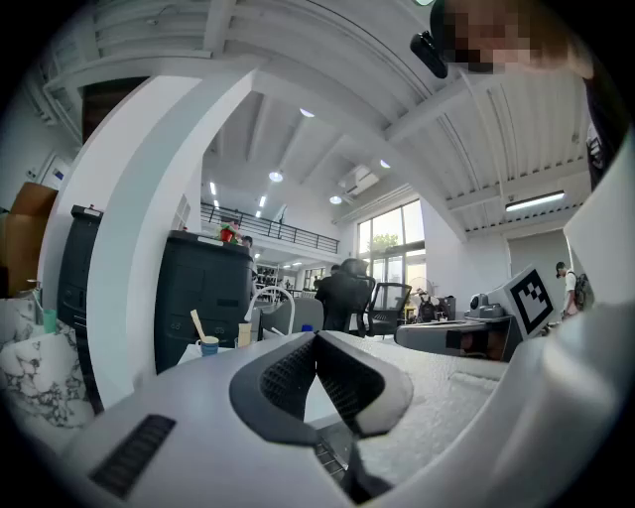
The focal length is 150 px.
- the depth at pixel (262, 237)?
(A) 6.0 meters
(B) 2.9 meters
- (A)
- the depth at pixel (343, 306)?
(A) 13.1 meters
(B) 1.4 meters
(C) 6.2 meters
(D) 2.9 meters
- (B)
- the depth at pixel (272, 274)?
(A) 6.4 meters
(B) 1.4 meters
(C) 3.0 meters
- (A)
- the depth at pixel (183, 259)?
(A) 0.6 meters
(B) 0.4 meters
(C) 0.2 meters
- (A)
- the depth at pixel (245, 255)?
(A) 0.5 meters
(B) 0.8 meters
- (B)
